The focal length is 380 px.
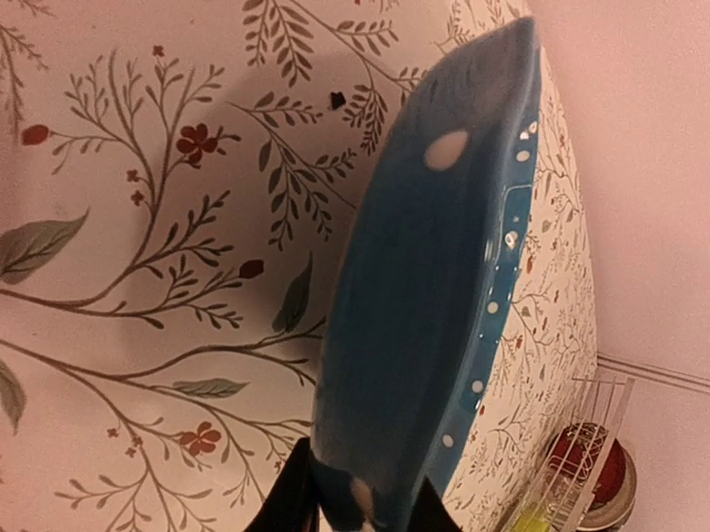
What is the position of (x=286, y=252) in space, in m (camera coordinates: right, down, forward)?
(-0.024, -0.003, 0.140)

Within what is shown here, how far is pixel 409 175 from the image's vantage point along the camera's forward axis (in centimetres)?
6.2

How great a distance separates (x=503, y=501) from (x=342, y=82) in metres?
0.560

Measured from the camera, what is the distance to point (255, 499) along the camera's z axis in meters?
0.145

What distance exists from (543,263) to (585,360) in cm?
44.7

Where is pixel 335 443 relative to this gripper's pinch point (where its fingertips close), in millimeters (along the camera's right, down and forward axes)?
(-3, -18, -29)

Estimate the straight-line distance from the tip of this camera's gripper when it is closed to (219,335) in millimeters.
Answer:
62

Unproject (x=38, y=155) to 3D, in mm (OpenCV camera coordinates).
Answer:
(-86, -29, 77)

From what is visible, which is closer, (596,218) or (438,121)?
(438,121)

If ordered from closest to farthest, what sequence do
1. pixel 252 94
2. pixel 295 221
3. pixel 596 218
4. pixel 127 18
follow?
pixel 127 18 → pixel 252 94 → pixel 295 221 → pixel 596 218

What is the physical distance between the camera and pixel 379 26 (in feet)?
0.498

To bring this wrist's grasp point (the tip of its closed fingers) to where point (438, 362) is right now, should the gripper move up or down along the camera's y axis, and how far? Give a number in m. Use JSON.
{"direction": "up", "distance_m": 0.036}

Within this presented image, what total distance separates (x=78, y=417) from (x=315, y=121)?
0.445 ft

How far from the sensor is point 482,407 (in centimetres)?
29.2

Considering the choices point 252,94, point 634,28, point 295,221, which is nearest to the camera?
point 252,94

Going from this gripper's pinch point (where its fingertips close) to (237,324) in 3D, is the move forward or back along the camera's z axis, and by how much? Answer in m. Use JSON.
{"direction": "forward", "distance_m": 0.036}

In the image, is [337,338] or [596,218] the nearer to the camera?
[337,338]

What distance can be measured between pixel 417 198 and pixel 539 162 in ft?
0.962

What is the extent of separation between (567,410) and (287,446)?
671 mm

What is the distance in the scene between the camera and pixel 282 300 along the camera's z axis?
142 mm

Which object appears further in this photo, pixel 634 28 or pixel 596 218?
pixel 596 218

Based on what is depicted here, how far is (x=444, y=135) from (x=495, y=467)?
0.423m

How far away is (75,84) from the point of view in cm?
8.0

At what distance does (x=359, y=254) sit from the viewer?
6.4 cm

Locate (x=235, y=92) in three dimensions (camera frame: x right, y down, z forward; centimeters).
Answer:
(-3.9, -5.7, 11.5)

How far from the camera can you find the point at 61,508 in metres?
0.086

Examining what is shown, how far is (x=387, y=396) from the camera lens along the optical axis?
0.193 ft
